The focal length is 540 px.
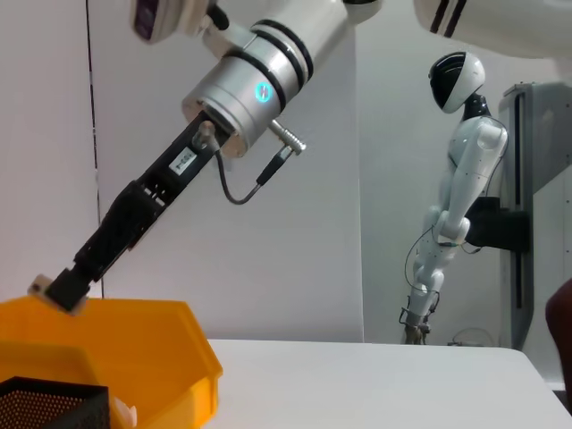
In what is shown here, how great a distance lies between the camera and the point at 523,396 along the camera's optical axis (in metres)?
0.559

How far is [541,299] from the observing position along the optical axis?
1.767 meters

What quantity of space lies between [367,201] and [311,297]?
180.1 cm

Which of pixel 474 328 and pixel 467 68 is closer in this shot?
pixel 467 68

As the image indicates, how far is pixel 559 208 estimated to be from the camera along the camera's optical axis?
5.753ft

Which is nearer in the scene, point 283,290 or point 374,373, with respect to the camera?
point 374,373

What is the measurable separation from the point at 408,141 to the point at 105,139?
75.17 inches

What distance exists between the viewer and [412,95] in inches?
98.78

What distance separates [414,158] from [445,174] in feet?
1.808

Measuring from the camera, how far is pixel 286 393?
584 millimetres

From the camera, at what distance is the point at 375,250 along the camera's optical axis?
2.565 meters

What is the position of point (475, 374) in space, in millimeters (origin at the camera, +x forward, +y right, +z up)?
(626, 222, -180)

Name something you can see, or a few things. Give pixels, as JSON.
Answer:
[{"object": "small pale block", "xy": [40, 287]}]

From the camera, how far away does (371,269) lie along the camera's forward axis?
101.27 inches

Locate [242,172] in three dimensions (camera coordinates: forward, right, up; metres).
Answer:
(0.813, -0.056, 0.066)

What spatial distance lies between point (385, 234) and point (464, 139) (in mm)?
797

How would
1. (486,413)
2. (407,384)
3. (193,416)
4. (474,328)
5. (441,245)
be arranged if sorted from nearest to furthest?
(193,416) < (486,413) < (407,384) < (441,245) < (474,328)

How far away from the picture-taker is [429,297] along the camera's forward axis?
5.946ft
